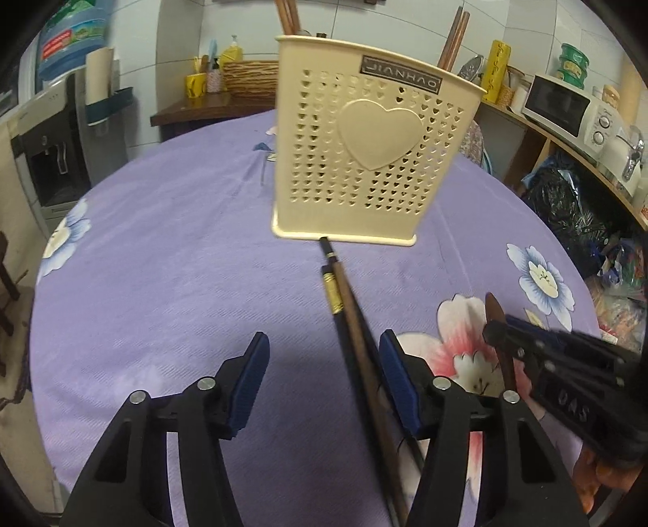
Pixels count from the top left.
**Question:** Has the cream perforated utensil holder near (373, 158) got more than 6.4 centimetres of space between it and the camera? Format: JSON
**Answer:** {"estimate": true}

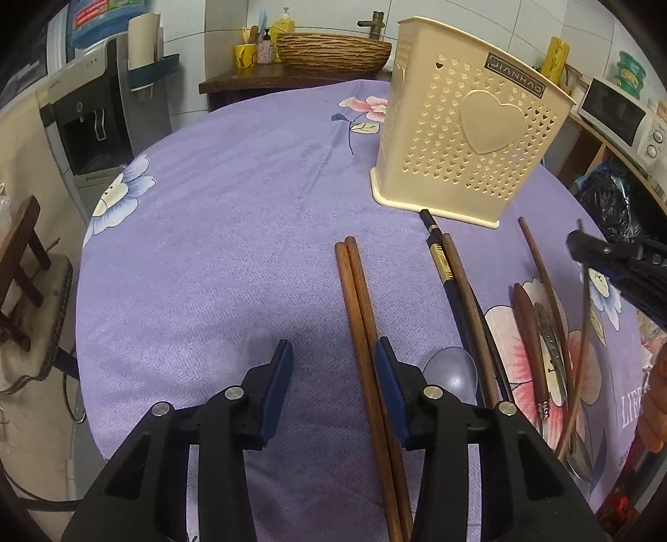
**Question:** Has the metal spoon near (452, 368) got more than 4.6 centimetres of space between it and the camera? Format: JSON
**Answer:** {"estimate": true}

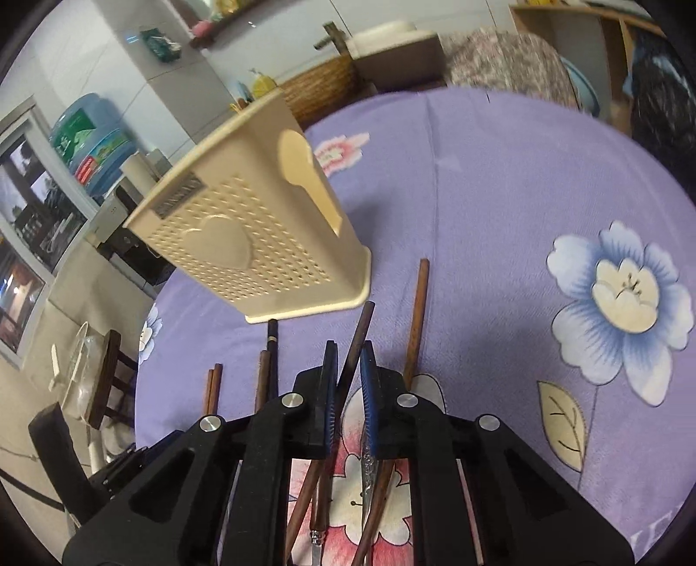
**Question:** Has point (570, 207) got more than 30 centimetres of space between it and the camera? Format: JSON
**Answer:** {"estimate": false}

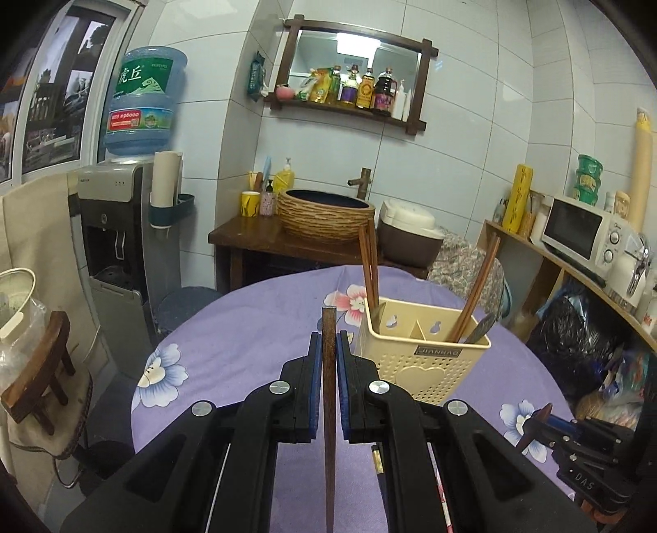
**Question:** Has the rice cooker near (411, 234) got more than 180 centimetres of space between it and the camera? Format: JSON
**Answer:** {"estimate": false}

